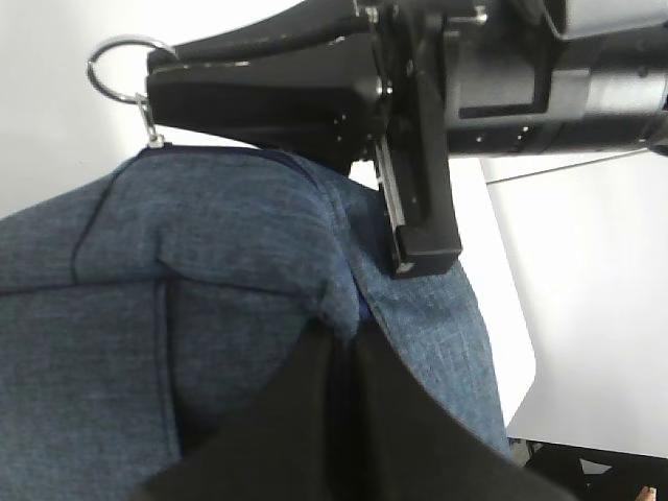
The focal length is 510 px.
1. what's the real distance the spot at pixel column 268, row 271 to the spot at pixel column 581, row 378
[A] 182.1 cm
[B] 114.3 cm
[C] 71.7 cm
[C]
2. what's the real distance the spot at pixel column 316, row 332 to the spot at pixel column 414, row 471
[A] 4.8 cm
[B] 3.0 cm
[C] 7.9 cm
[A]
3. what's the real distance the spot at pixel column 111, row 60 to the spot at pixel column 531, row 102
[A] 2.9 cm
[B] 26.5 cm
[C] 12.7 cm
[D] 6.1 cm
[B]
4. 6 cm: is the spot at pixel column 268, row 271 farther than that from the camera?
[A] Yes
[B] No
[A]
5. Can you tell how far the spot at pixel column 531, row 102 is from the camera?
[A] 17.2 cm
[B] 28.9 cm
[A]
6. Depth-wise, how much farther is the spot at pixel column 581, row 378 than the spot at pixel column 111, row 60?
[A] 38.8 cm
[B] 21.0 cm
[A]
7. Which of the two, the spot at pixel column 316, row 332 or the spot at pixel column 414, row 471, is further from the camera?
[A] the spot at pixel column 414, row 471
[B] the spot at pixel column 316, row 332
[B]
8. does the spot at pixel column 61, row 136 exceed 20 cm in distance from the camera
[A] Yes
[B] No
[A]
